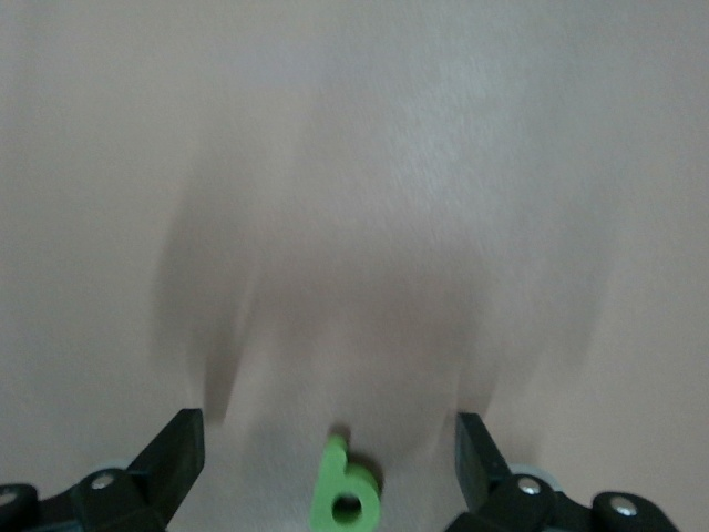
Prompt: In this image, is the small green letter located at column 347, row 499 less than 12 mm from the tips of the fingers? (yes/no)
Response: No

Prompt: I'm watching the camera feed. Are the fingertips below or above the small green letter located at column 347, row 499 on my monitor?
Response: Above

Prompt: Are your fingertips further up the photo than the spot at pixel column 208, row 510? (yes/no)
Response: Yes

